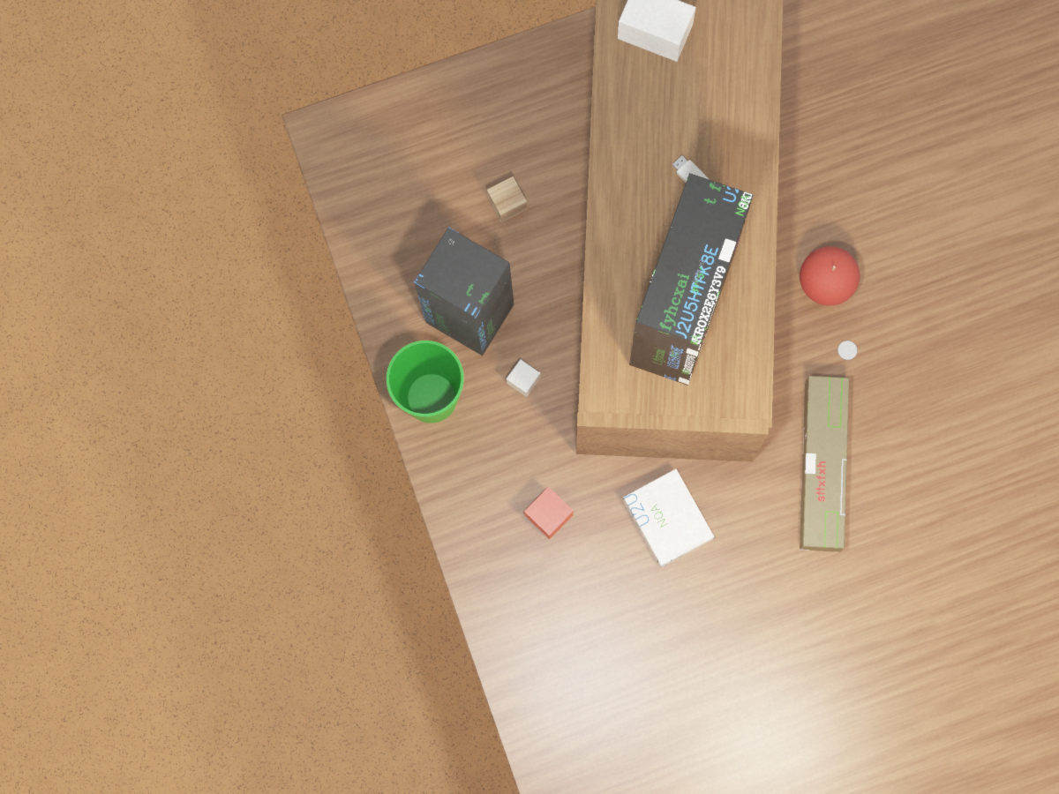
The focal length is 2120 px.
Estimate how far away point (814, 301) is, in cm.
236.6
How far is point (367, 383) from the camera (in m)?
3.259
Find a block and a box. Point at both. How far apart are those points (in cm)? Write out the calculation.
Block: at (523, 378), depth ≈ 235.5 cm
Box: at (668, 518), depth ≈ 232.2 cm
Offset across the image ≈ 22.1 cm
Depth offset = 235.5 - 232.2 = 3.3 cm
Total distance = √(offset across the image² + depth offset²) = √(22.1² + 3.3²) = 22.3 cm
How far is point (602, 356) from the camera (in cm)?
219.7
